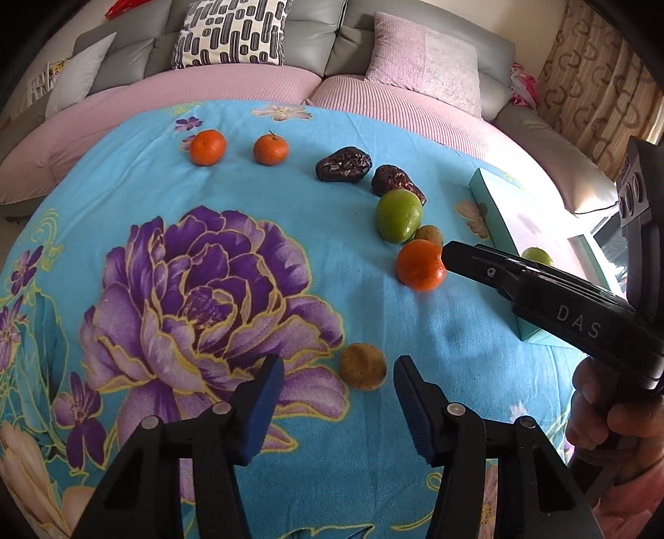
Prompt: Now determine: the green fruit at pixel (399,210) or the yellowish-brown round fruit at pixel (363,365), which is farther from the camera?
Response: the green fruit

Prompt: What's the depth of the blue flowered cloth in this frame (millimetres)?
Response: 128 millimeters

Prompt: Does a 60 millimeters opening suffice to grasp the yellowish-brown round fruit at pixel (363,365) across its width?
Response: yep

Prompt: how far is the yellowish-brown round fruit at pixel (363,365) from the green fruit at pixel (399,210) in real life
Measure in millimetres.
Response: 119 millimeters

